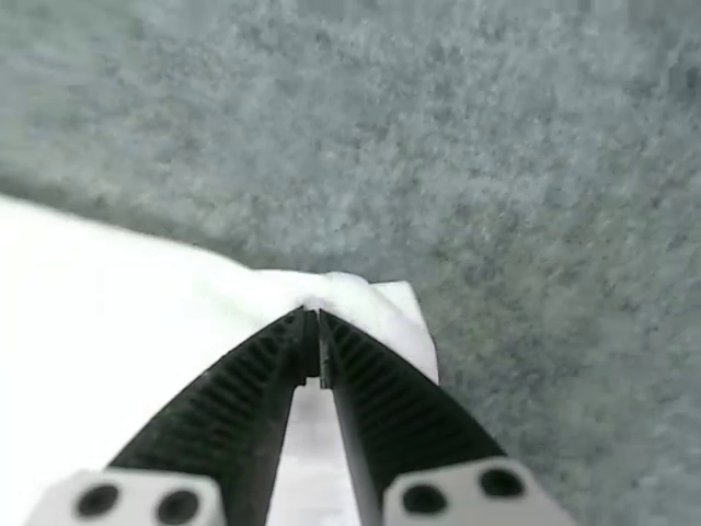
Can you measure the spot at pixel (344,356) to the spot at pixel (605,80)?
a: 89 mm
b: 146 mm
a
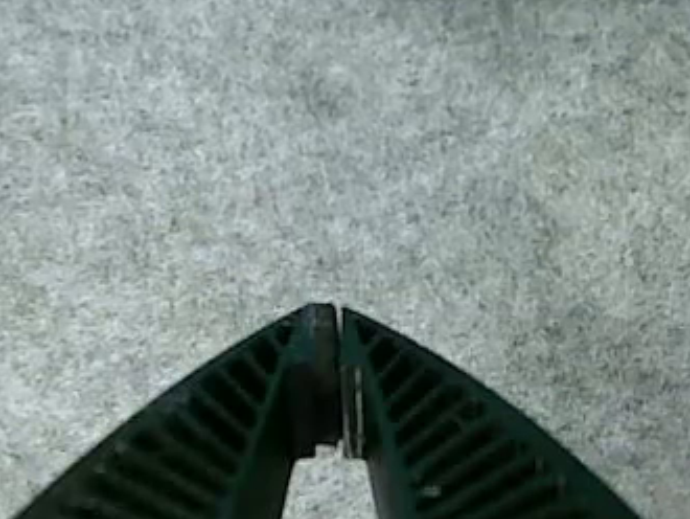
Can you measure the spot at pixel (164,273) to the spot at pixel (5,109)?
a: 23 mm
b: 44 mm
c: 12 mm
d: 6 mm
b
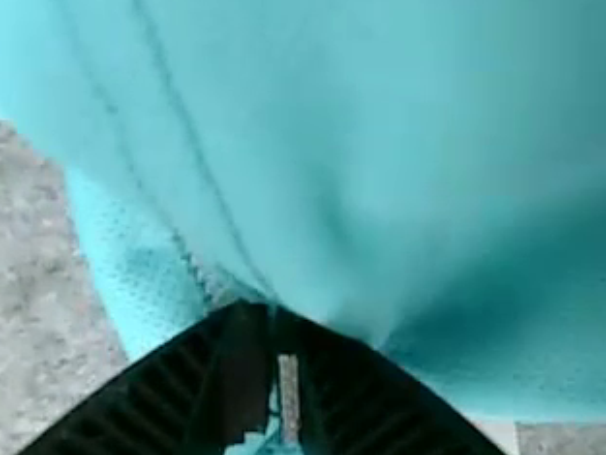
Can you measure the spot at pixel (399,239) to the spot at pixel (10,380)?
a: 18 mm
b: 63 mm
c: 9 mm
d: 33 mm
b
